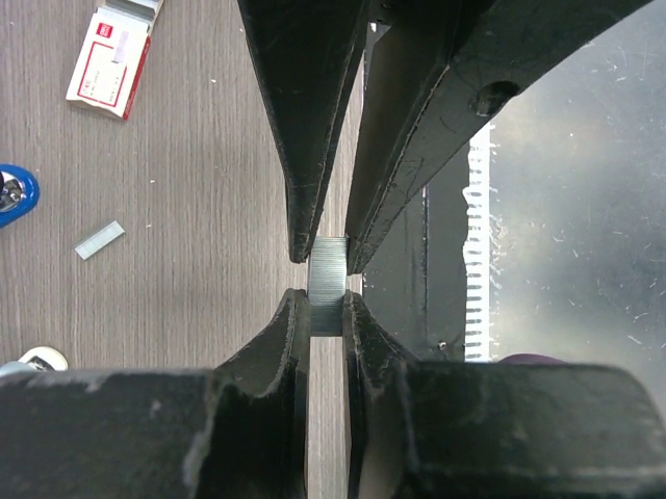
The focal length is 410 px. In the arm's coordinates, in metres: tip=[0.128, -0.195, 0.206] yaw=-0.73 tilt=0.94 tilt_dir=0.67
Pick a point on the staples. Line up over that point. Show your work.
Staples: at (329, 280)
Where the gripper would land: (324, 301)
Error right in the image ~ -0.001 m
Error up in the image ~ 0.009 m
Image right, in the arm's axes = (cos(yaw), sin(yaw)) = (cos(-0.73), sin(-0.73)) = (0.745, -0.667)
Image up, in the arm's axes = (-sin(yaw), cos(yaw)) = (0.667, 0.745)
Move = error right * image right + error up * image up = -0.001 * (0.745, -0.667) + 0.009 * (0.667, 0.745) = (0.005, 0.007) m
Goal = tip + move = (0.128, -0.195) + (0.005, 0.007) = (0.133, -0.188) m
Distance to move = sqrt(0.005**2 + 0.007**2) = 0.009 m
Already lined up (within 0.02 m)? 0.009 < 0.02, so yes
